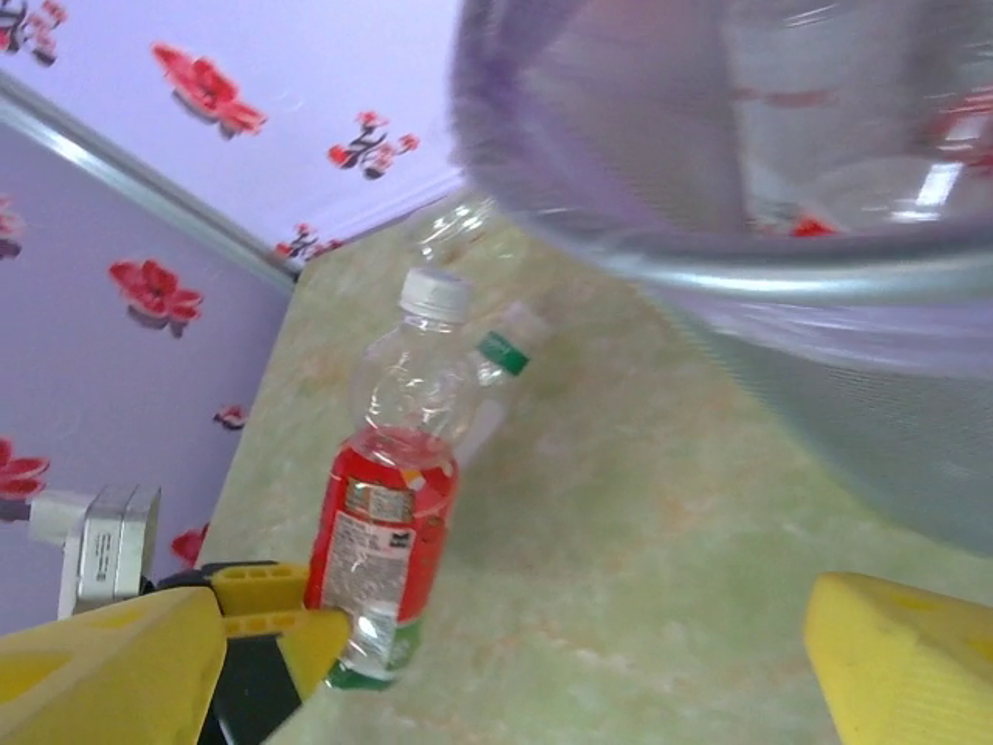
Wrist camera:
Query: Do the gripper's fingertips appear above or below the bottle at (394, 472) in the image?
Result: below
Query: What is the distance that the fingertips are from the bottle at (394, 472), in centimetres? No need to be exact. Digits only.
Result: 19
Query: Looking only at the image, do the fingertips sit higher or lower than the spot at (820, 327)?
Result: lower
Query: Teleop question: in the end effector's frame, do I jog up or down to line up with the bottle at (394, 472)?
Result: down
